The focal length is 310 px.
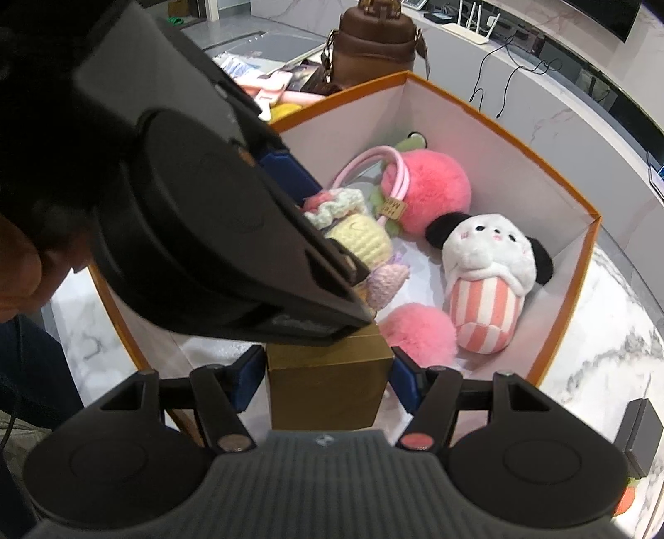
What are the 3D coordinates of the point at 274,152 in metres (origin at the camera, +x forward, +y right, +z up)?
(0.142, -0.025, 0.062)

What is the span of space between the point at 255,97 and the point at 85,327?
329mm

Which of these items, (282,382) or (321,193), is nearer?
(282,382)

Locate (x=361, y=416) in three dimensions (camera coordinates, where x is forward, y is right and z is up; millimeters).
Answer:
(130, 16, -62)

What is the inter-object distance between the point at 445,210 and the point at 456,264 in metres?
0.050

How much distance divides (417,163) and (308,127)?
102 mm

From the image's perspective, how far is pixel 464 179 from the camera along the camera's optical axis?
0.248 meters

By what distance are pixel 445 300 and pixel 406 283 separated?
40mm

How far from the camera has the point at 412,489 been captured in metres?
0.042

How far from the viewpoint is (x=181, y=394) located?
8.4cm

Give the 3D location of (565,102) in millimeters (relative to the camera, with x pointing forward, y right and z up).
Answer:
(758, 896, 664)

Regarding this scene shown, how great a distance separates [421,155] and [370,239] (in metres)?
0.140

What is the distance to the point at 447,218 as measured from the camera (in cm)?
24.5

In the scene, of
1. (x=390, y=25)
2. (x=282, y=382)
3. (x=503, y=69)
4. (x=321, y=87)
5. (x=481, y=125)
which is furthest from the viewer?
(x=503, y=69)

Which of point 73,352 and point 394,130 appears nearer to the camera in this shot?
point 73,352

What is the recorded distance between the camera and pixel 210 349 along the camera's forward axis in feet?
0.755

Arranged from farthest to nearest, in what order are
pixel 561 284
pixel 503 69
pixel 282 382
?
pixel 503 69
pixel 561 284
pixel 282 382

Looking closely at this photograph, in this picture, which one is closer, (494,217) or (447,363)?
(447,363)

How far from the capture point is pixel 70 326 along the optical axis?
23.1cm

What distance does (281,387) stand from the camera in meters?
0.114

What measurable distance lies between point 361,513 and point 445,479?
1.7 centimetres

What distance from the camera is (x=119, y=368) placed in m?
0.217

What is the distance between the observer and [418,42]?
291 mm
